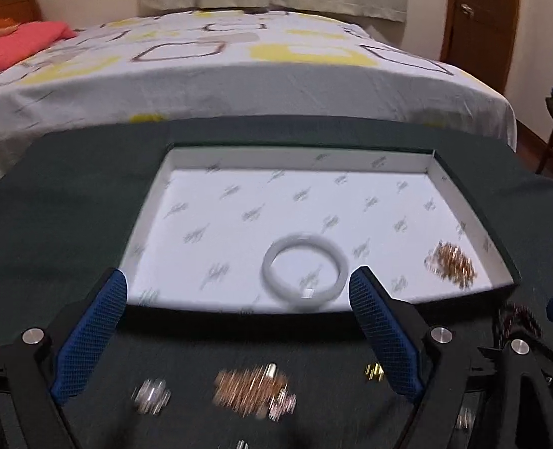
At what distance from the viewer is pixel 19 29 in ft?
2.739

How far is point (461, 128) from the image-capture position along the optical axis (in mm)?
566

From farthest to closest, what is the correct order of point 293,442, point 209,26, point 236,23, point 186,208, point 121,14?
point 121,14, point 236,23, point 209,26, point 186,208, point 293,442

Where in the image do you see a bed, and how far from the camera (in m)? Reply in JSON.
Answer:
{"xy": [188, 86], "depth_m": 0.495}

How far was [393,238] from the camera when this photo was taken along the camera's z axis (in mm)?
282

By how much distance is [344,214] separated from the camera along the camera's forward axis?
11.93 inches

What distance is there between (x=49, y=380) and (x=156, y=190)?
0.257 m

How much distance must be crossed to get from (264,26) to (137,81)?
68.0cm

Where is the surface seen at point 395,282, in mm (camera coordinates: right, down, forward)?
(100, 50, 244)

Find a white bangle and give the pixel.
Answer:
(305, 270)

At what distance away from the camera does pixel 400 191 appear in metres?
0.338

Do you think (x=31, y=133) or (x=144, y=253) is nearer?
(x=144, y=253)

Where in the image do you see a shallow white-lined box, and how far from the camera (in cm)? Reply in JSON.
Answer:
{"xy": [470, 217], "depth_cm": 28.2}

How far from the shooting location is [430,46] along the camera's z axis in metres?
1.745

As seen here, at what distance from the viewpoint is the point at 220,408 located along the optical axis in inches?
6.51

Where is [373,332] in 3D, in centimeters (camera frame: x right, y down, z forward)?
(3.3, 3.6, 9.6)

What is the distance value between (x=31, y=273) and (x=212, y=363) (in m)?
0.184

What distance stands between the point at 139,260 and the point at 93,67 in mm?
555

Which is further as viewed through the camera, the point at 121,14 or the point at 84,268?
the point at 121,14

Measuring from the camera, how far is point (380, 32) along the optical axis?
1665 millimetres
